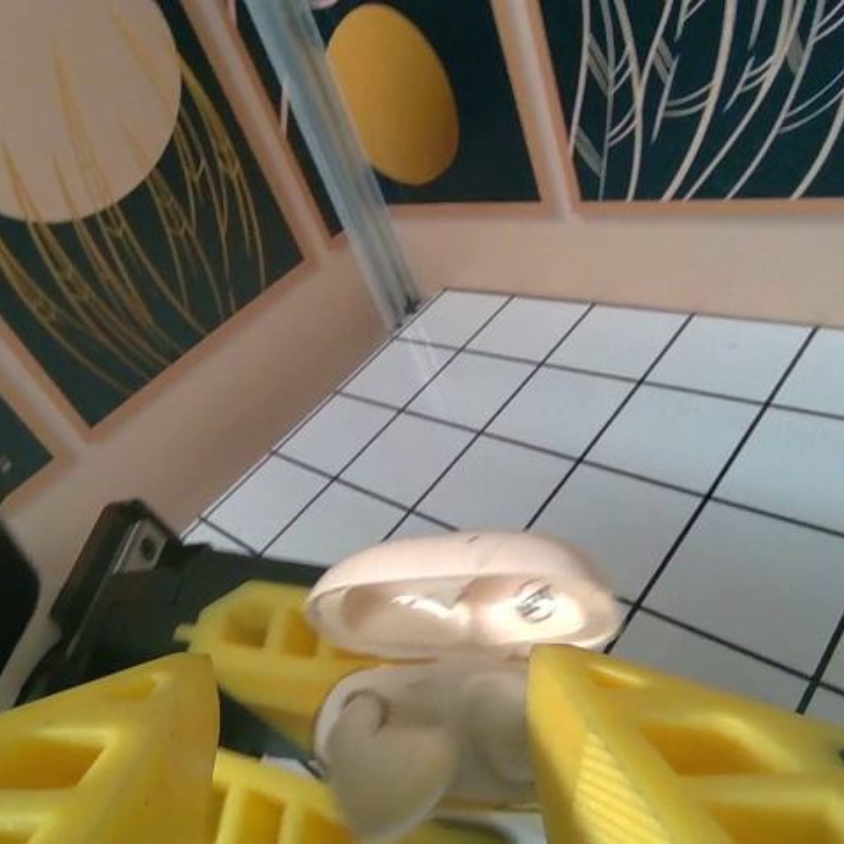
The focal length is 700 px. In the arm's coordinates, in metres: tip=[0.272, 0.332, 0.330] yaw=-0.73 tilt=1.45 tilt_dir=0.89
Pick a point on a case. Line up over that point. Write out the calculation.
Case: pixel (468, 607)
Where the gripper would land: (426, 774)
Offset right in the picture ~ 0.012 m
Offset up in the picture ~ 0.023 m
Picture right, in the arm's axes = (cos(yaw), sin(yaw)) = (cos(-0.73), sin(-0.73)) = (0.745, -0.667)
Picture up, in the arm's axes = (-sin(yaw), cos(yaw)) = (0.667, 0.745)
Move = offset right * picture right + offset up * picture up = 0.012 * (0.745, -0.667) + 0.023 * (0.667, 0.745) = (0.024, 0.009) m
New position = tip + move = (0.272, 0.332) + (0.024, 0.009) = (0.296, 0.341) m
Length of the move = sqrt(0.024**2 + 0.009**2) = 0.026 m
Lined up already (within 0.02 m)? 0.026 >= 0.02, so no
